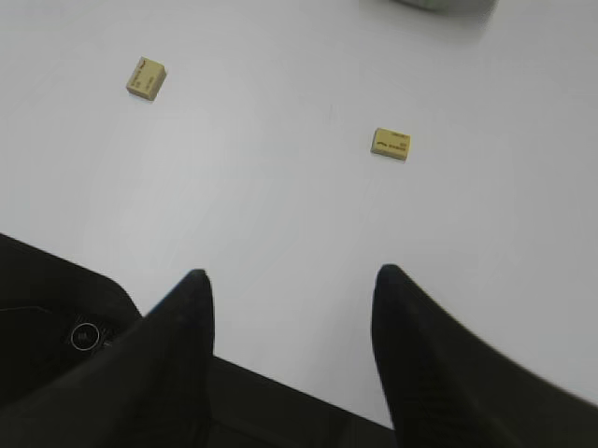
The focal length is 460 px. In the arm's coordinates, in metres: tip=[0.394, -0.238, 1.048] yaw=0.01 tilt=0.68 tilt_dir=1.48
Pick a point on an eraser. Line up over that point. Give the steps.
Eraser: pixel (144, 84)
Spot straight below the gripper: (265, 316)
Gap right in the image ~ -0.105 m
Gap up in the image ~ 0.198 m
Image right, in the arm's axes = (cos(yaw), sin(yaw)) = (cos(0.01), sin(0.01)) = (1.000, 0.010)
Image up, in the arm's axes = (-sin(yaw), cos(yaw)) = (-0.010, 1.000)
Move = gap right * image right + gap up * image up = -0.105 * (1.000, 0.010) + 0.198 * (-0.010, 1.000) = (-0.107, 0.197) m
Goal = tip + move = (0.394, -0.238) + (-0.107, 0.197) = (0.287, -0.041) m
Length of the move = sqrt((-0.107)**2 + 0.197**2) = 0.224 m
Lined up before the move (within 0.02 m)? 0.224 >= 0.02, so no
